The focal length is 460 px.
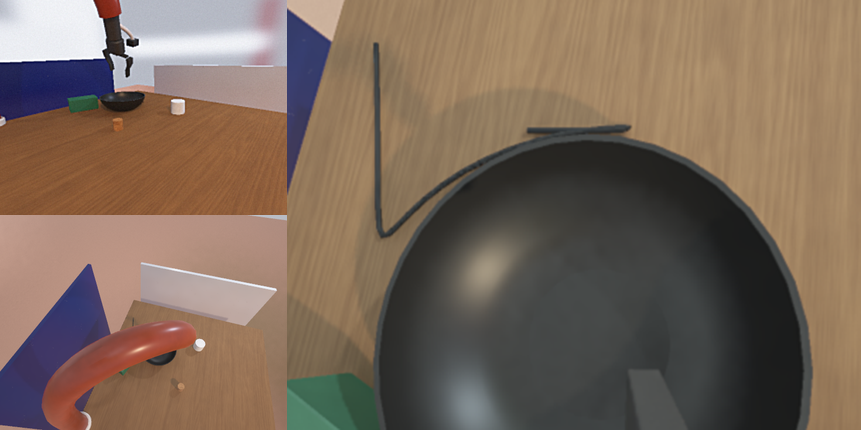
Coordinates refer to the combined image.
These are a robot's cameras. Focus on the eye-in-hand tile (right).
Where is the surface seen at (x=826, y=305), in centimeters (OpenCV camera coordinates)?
(12.3, 4.4, 21.7)

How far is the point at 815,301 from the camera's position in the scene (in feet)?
0.72

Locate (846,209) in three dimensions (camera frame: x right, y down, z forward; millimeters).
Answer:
(137, -2, 225)

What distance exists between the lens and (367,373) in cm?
28.1

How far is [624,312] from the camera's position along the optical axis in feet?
0.79

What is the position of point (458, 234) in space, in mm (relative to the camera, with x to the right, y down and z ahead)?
(-60, 10, 242)

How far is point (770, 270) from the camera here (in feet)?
0.60

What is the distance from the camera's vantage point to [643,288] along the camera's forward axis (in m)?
0.24

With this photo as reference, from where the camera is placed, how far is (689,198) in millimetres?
212

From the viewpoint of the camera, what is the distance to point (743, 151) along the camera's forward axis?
24.7 cm

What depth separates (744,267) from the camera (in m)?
0.20

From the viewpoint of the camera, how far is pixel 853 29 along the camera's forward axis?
0.24 meters
